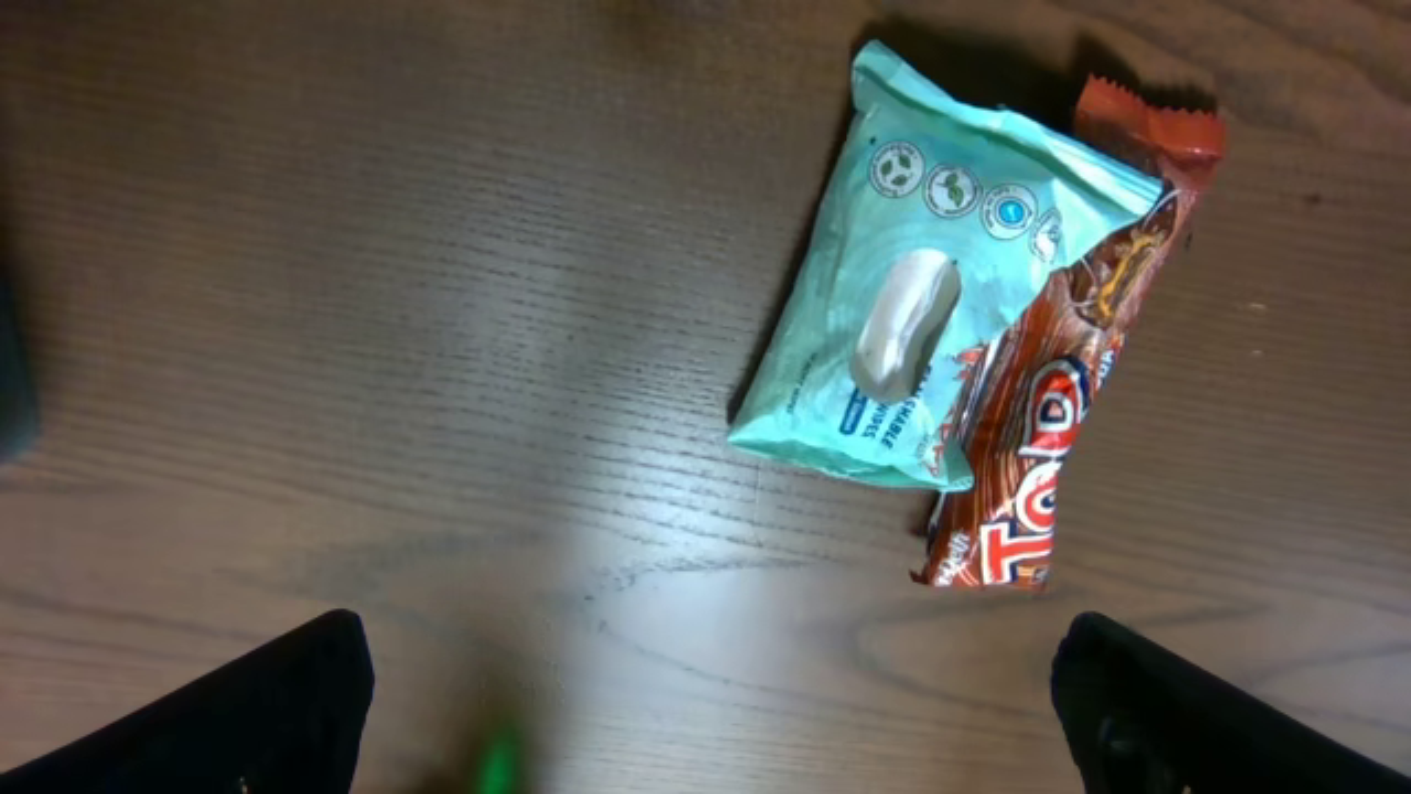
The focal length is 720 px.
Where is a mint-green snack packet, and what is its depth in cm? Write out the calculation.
Position in the image: (927, 279)
Edges: (835, 475), (1013, 113)
Size in the image = √((1013 - 835)² + (475 - 113)²) = 403 px
Physical size ≈ 11.4 cm
Depth = focal length · physical size / size in the image = 720 · 11.4 / 403 = 20.4 cm
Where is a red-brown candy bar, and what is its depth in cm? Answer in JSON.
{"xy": [1059, 442], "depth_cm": 21.8}
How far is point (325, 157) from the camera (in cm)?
20.4
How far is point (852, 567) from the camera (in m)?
0.284
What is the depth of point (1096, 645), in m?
0.086
